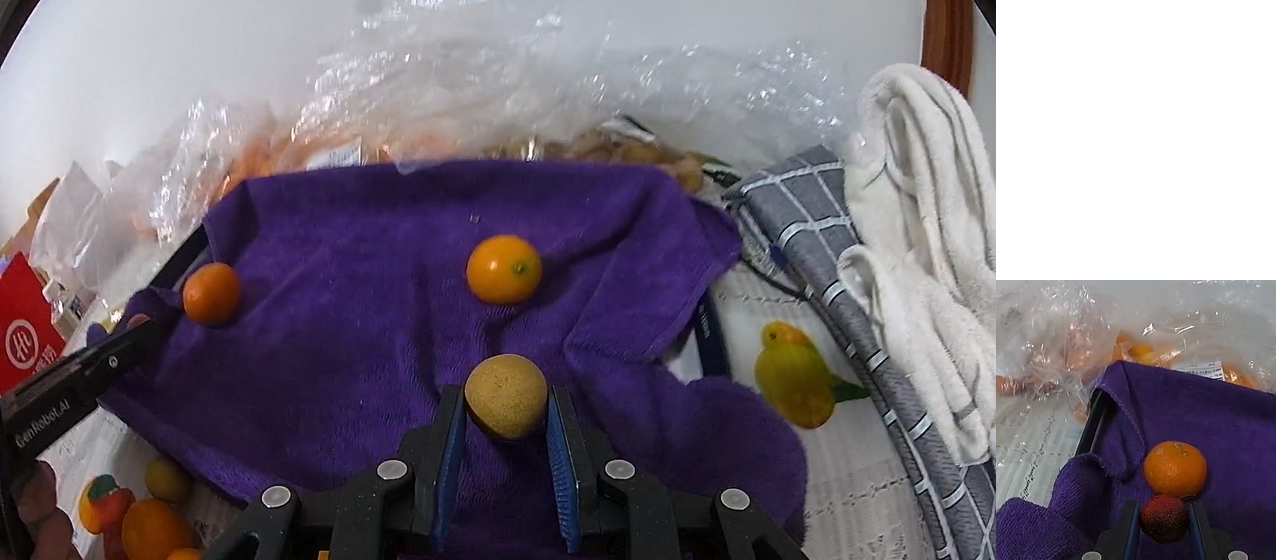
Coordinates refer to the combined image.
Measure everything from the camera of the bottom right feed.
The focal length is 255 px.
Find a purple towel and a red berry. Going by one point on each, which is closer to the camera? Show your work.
Purple towel: at (1250, 455), depth ~ 22.0 cm
Red berry: at (1164, 518), depth ~ 11.1 cm
Comparison: 11.1 < 22.0
Closer to the camera: red berry
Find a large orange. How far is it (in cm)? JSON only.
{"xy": [1174, 468], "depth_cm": 15.3}
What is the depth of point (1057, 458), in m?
0.177
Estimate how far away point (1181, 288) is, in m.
0.271
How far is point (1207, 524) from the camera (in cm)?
9.7
